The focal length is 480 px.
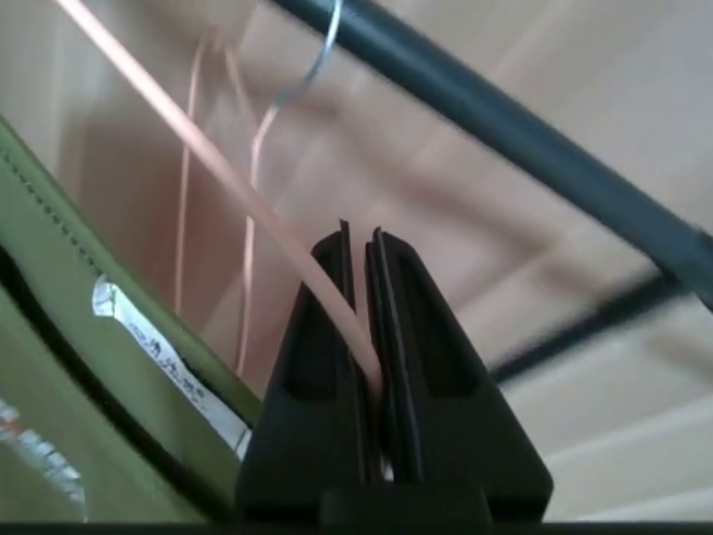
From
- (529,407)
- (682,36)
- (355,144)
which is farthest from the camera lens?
(529,407)

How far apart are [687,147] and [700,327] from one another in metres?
0.276

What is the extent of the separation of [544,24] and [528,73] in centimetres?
3.6

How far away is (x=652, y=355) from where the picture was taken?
63.7cm

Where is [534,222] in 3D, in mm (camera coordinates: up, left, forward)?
(46, -179, 502)

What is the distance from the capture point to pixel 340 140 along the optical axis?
46.4 centimetres

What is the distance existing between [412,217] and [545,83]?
0.180 m

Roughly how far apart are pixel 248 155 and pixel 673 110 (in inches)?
14.70

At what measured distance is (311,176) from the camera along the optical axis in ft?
1.640

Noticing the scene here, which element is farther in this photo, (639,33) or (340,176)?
(340,176)

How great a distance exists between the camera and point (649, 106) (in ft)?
1.287

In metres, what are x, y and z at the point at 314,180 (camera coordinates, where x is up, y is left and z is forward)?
(0.091, 0.045, 0.504)

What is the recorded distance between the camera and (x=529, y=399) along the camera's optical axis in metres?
0.775

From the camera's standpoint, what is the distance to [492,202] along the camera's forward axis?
0.484 m

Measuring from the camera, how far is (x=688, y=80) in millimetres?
373

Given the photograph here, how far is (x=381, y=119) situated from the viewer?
0.441 meters

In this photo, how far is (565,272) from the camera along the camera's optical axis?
1.826ft

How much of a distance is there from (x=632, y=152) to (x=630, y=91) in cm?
6.4

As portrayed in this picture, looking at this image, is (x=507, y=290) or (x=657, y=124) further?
(x=507, y=290)

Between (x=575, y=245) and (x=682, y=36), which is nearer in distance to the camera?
(x=682, y=36)

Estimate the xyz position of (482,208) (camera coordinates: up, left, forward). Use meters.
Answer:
(0.059, -0.125, 0.492)

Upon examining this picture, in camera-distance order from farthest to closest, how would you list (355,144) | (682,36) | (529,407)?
(529,407)
(355,144)
(682,36)

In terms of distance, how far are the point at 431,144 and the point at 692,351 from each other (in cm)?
44.4
